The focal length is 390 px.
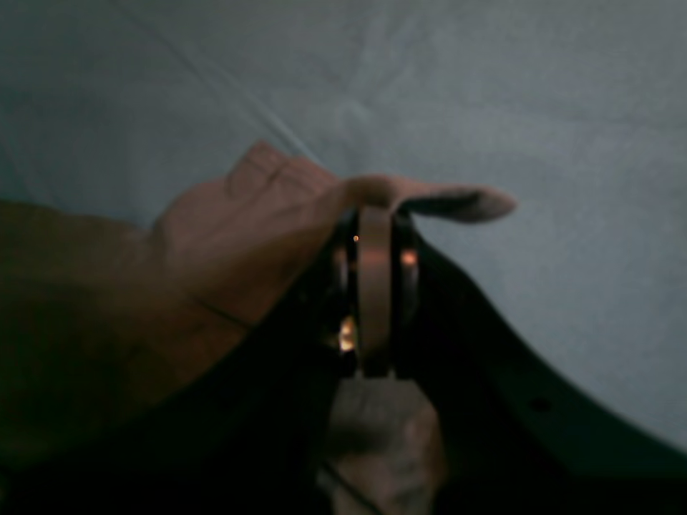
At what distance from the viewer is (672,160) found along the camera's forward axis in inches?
6.73

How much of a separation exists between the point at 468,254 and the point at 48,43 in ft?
1.033

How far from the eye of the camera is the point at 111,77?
270 mm

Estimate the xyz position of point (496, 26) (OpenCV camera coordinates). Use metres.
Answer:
(0.081, -0.122, 0.199)

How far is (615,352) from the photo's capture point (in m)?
0.173

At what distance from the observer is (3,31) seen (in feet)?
0.986

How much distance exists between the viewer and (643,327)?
0.170 m

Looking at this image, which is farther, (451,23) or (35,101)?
(35,101)

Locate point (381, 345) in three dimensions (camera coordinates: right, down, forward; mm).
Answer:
(9, 21, 95)

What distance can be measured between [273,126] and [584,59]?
6.69 inches

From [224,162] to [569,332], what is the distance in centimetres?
21.1

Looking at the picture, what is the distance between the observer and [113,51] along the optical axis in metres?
0.272

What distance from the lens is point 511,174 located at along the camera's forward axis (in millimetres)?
192

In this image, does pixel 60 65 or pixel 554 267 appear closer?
pixel 554 267

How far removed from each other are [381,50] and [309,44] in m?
0.044

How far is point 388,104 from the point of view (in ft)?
0.703

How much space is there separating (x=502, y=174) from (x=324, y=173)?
0.310ft

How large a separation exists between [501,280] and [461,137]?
3.06 inches

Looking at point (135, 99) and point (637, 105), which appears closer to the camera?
point (637, 105)

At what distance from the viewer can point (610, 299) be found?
175 millimetres

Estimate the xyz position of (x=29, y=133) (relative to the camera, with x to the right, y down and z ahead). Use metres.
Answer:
(-0.209, -0.084, 0.286)
